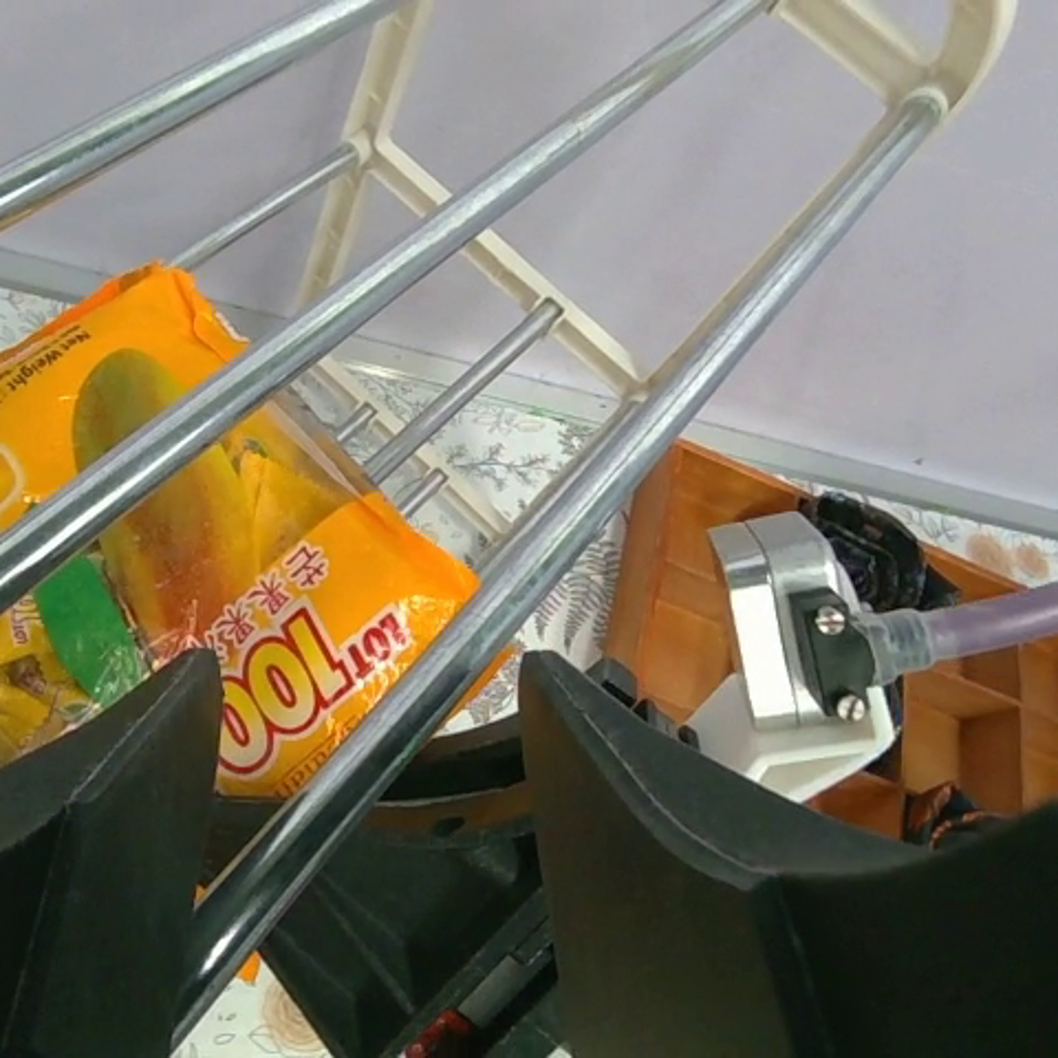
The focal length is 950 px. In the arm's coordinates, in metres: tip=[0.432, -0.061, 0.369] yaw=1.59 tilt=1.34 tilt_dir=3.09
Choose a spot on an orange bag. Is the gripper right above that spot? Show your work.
Orange bag: pixel (168, 530)
Going straight down, the gripper lands at: (258, 793)
Gap right in the picture ≈ -0.031 m
Gap up in the picture ≈ 0.068 m
Picture right, in the arm's axes = (cos(yaw), sin(yaw)) = (cos(1.59), sin(1.59)) = (-0.019, 1.000)
Picture up, in the arm's axes = (-sin(yaw), cos(yaw)) = (-1.000, -0.019)
Move = gap right * picture right + gap up * picture up = -0.031 * (-0.019, 1.000) + 0.068 * (-1.000, -0.019) = (-0.067, -0.032) m
New position = tip + move = (0.432, -0.061) + (-0.067, -0.032) = (0.365, -0.093) m
Distance to move = sqrt((-0.067)^2 + (-0.032)^2) = 0.074 m
Lined up (within 0.02 m)? 0.074 >= 0.02, so no
